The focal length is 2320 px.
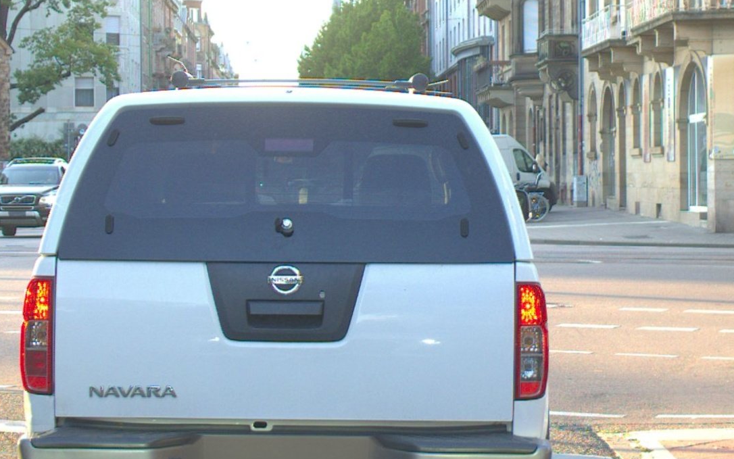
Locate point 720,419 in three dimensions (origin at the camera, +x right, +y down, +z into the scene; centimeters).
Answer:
(203, 108, 1330)

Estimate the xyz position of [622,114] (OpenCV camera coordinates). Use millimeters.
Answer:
(7508, -3347, 67848)

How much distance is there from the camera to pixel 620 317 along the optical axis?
69.0 feet

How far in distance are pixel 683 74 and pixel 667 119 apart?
2135mm

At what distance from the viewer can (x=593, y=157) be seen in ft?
249

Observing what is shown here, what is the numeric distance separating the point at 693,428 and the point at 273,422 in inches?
238

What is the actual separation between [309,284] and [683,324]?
43.7 feet

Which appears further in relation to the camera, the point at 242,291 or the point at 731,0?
the point at 731,0

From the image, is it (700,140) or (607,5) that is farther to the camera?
(607,5)

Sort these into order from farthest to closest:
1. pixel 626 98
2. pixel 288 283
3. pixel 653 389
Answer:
1. pixel 626 98
2. pixel 653 389
3. pixel 288 283

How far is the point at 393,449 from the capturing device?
7.36 meters

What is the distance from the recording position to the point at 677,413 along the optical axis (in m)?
13.7

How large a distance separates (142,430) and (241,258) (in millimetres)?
629

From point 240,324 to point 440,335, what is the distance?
0.63 meters

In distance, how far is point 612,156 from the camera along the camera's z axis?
70.0 metres

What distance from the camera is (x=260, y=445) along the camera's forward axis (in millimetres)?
7421

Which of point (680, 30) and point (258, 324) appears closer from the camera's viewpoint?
point (258, 324)

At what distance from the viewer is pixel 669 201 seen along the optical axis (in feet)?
194

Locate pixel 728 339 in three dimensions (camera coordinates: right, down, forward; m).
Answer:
(2.95, 0.89, 18.86)

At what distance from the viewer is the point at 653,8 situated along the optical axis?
5482 cm

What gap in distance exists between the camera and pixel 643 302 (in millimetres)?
22877

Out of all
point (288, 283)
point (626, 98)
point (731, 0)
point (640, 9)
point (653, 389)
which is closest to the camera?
point (288, 283)

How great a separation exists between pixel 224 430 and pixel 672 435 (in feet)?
19.0
